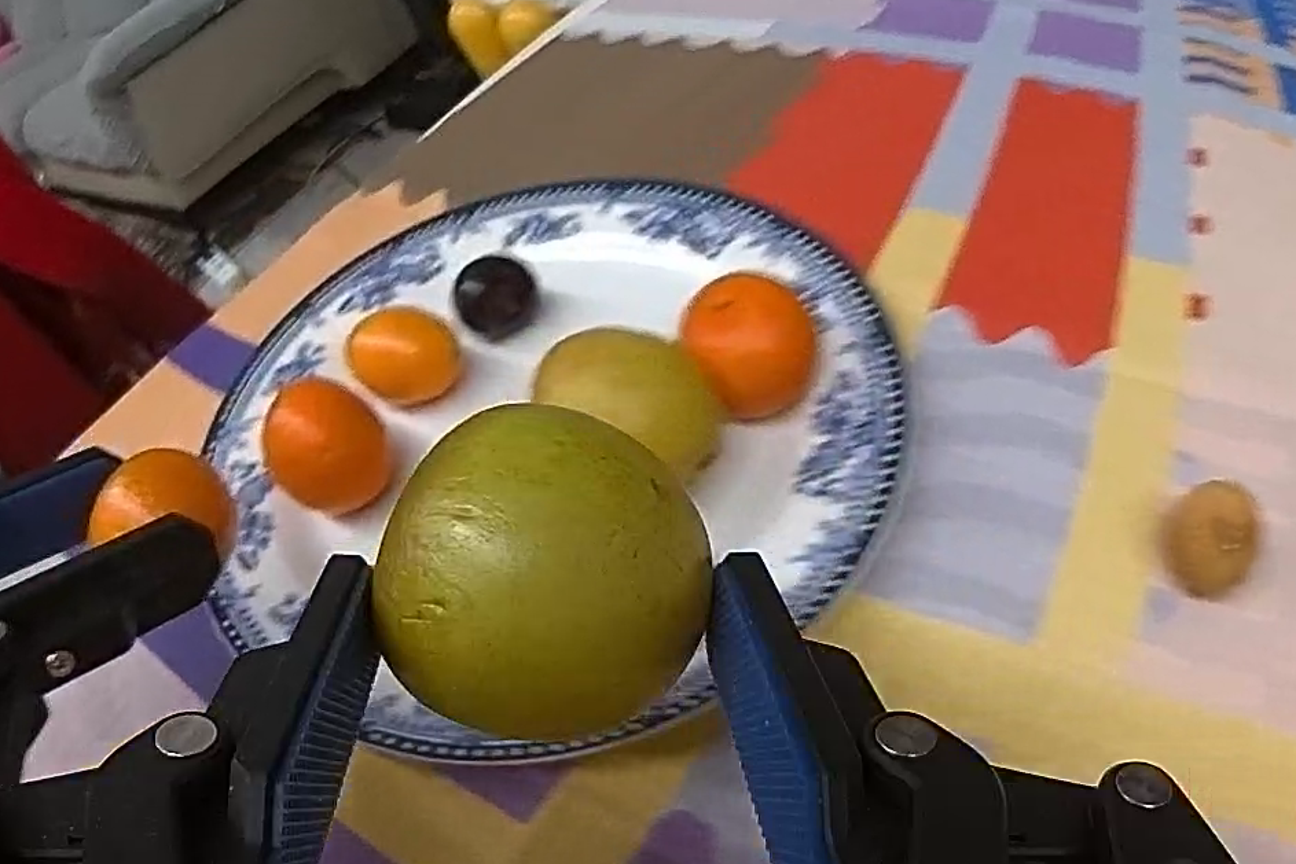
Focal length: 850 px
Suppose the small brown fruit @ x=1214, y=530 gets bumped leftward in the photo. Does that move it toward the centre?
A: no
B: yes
B
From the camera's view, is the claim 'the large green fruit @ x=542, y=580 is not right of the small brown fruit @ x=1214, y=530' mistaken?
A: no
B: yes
A
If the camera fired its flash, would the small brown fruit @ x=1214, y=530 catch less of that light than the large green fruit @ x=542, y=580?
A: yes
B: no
A
